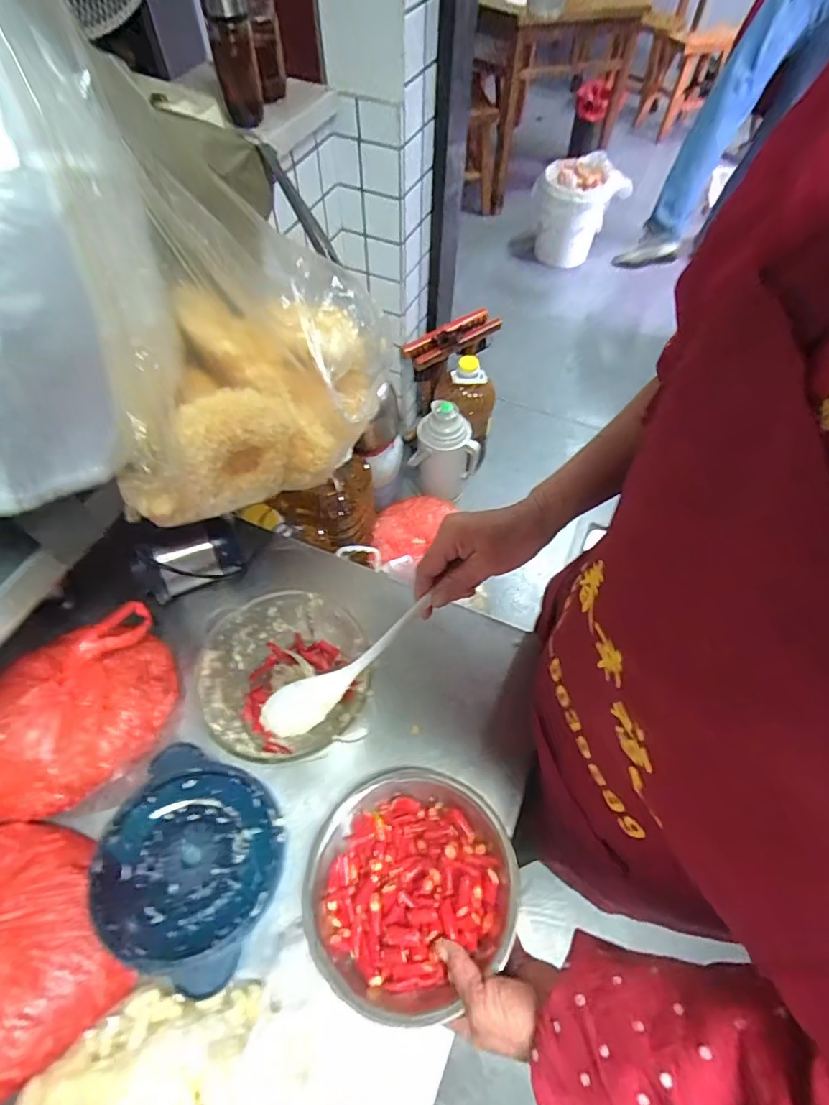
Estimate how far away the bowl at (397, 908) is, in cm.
48.8
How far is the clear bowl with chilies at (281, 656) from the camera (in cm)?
55.6
